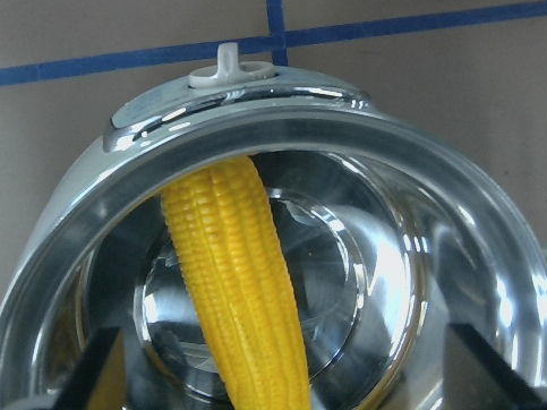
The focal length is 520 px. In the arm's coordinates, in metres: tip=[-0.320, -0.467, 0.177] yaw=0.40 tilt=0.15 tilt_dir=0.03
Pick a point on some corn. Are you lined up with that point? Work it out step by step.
Corn: pixel (216, 208)
Spot straight below the gripper: (241, 247)
Gap right in the picture: about -0.011 m
Gap up in the picture: about 0.019 m
Picture right, in the arm's axes = (cos(yaw), sin(yaw)) = (cos(0.40), sin(0.40)) = (0.921, 0.389)
Picture up, in the arm's axes = (-sin(yaw), cos(yaw)) = (-0.389, 0.921)
Move = gap right * picture right + gap up * picture up = -0.011 * (0.921, 0.389) + 0.019 * (-0.389, 0.921) = (-0.018, 0.013) m
Target = tip + move = (-0.320, -0.467) + (-0.018, 0.013) = (-0.338, -0.454) m
Length of the move = sqrt((-0.018)^2 + 0.013^2) = 0.022 m
Lined up (within 0.02 m)? 0.022 >= 0.02, so no
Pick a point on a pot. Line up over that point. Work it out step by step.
Pot: pixel (402, 242)
Spot straight below the gripper: (241, 247)
Gap right in the picture: about 0.093 m
Gap up in the picture: about -0.013 m
Picture right, in the arm's axes = (cos(yaw), sin(yaw)) = (cos(0.40), sin(0.40)) = (0.921, 0.389)
Picture up, in the arm's axes = (-sin(yaw), cos(yaw)) = (-0.389, 0.921)
Move = gap right * picture right + gap up * picture up = 0.093 * (0.921, 0.389) + (-0.013) * (-0.389, 0.921) = (0.091, 0.024) m
Target = tip + move = (-0.320, -0.467) + (0.091, 0.024) = (-0.229, -0.443) m
Length of the move = sqrt(0.091^2 + 0.024^2) = 0.094 m
Lined up before moving (within 0.02 m)? 0.094 >= 0.02, so no
